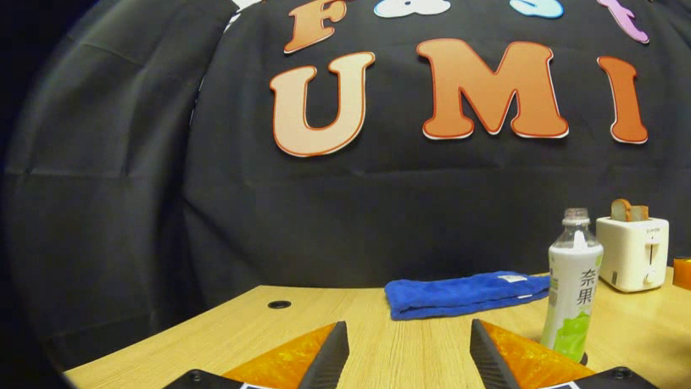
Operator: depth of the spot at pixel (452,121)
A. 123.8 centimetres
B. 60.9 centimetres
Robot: B.
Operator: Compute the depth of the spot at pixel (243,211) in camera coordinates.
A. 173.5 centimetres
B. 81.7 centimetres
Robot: B.
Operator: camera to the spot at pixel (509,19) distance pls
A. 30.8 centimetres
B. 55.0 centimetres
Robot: B.
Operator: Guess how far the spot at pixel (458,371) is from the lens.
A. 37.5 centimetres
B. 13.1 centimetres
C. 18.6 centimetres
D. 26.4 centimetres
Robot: D.
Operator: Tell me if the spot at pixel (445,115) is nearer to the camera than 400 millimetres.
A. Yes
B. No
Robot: B.
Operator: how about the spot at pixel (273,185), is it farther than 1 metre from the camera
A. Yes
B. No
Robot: B.
